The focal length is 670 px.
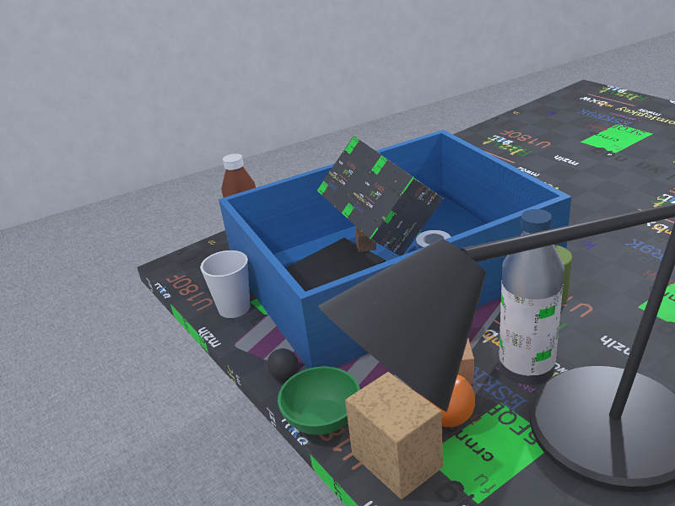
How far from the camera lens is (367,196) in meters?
0.916

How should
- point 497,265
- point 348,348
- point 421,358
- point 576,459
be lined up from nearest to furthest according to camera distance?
point 421,358, point 576,459, point 348,348, point 497,265

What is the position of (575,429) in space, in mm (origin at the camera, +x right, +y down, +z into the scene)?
(247, 184, 699)

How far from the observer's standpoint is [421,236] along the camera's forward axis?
1041 mm

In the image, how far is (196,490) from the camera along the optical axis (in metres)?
1.716

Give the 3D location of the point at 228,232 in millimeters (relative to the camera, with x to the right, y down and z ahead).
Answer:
(-165, -31, 1015)

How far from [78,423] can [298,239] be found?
4.025 ft

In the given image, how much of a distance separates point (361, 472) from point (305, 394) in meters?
0.125

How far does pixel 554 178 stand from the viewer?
3.945 ft

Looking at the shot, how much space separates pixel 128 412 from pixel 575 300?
4.848 ft

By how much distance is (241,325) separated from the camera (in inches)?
36.83

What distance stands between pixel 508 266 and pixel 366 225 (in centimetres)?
22.9

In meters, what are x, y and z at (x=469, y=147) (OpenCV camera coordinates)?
(0.209, -0.167, 1.065)

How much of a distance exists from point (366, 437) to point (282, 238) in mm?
463

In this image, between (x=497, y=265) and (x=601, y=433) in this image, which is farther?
(x=497, y=265)

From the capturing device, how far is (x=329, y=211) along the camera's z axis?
1090mm

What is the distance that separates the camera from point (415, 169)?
3.714 ft

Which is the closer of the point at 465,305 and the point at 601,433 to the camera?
the point at 465,305

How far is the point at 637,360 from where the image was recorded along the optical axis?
0.673 m

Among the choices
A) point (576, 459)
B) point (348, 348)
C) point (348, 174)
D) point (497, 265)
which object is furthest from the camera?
point (348, 174)

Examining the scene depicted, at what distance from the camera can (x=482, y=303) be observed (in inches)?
36.04

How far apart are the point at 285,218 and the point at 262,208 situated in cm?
4.5

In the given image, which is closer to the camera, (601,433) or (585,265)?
(601,433)
